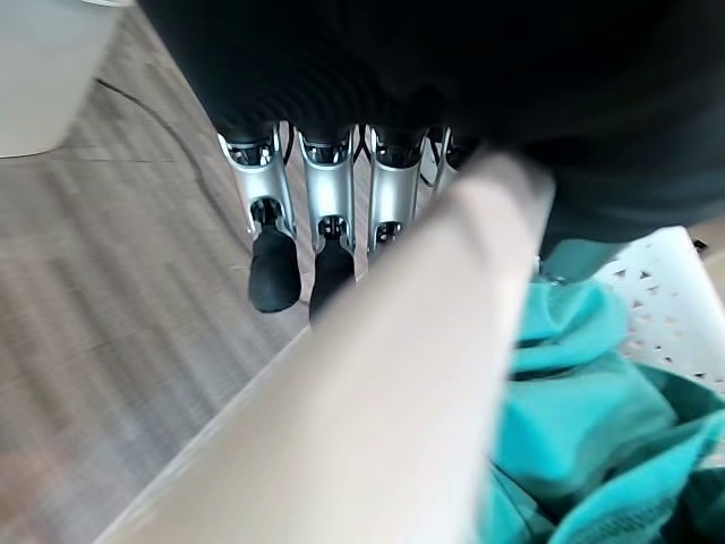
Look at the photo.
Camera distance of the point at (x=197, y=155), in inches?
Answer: 41.2
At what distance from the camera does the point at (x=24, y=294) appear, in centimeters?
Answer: 59.4
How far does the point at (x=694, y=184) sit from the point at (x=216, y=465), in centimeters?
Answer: 8.5
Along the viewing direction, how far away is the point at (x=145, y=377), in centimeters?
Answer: 64.5
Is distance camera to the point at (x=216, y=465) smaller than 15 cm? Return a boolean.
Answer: True
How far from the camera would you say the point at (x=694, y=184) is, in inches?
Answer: 1.7
